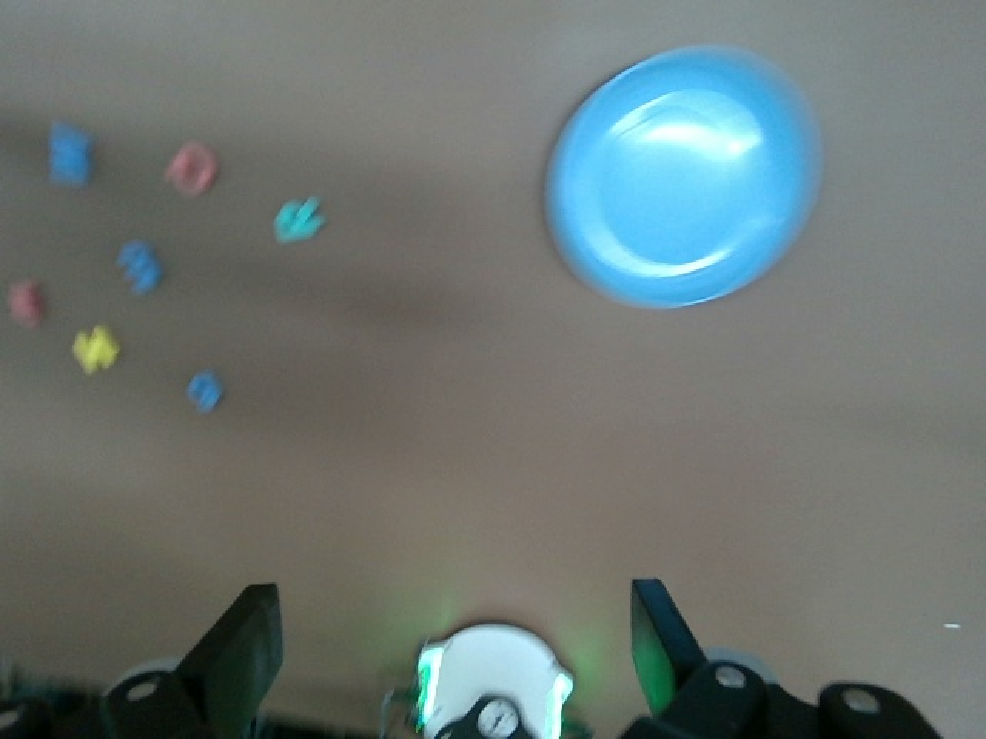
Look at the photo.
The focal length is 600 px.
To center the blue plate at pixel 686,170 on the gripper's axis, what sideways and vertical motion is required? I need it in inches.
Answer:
7 in right, then 7 in up.
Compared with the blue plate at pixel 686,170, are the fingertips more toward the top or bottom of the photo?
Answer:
Bottom.
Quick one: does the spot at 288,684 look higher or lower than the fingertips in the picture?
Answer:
Lower.
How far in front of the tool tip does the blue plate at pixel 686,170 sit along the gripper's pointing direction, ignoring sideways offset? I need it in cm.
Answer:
Approx. 34 cm.
